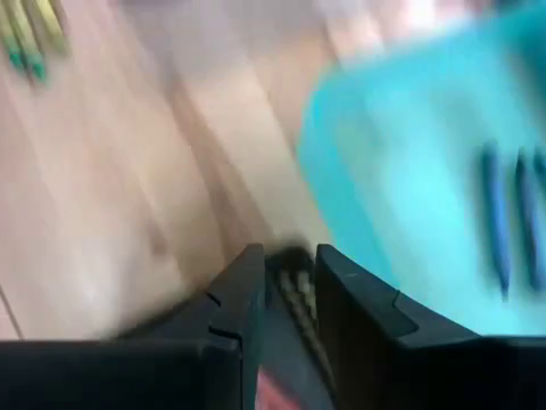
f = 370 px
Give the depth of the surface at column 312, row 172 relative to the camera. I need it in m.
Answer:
0.223 meters.
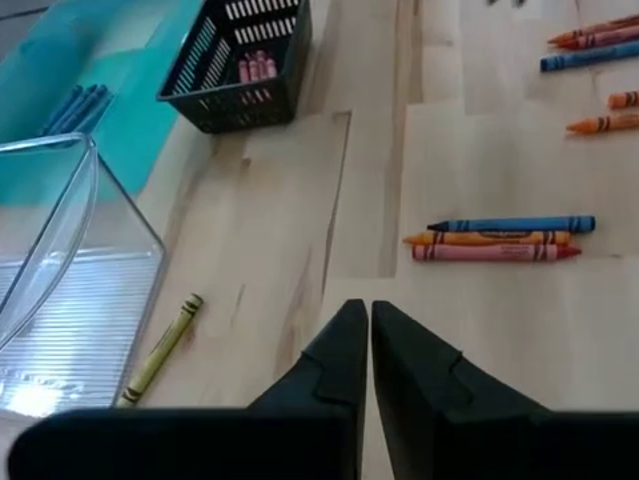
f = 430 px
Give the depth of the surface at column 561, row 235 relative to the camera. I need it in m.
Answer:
0.236 meters.
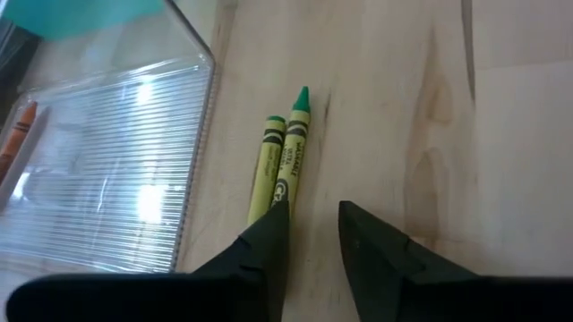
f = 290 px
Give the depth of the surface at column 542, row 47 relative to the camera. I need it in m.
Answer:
0.100 meters.
